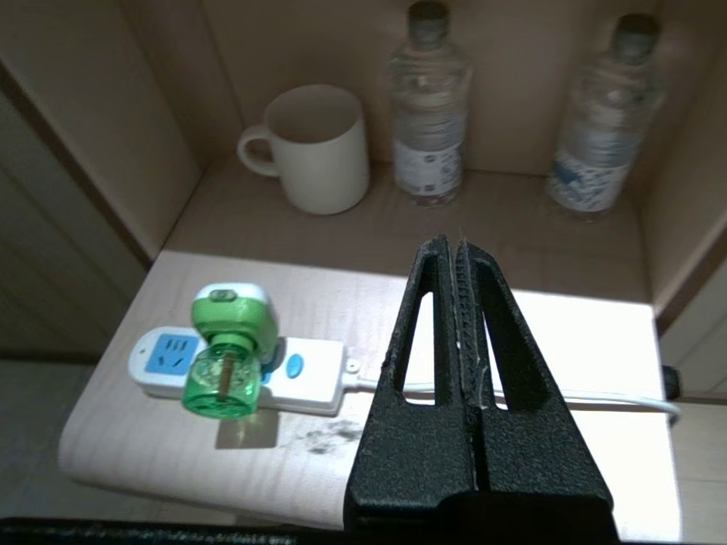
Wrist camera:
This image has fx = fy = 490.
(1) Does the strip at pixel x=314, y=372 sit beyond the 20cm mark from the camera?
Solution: Yep
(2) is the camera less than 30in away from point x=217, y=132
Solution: Yep
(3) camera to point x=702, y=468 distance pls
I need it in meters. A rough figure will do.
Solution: 0.99m
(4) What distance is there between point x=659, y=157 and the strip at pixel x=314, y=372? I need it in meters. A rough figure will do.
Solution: 0.36m
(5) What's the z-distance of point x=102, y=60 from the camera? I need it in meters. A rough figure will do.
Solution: 0.41m
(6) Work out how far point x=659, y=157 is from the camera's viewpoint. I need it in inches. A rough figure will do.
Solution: 16in
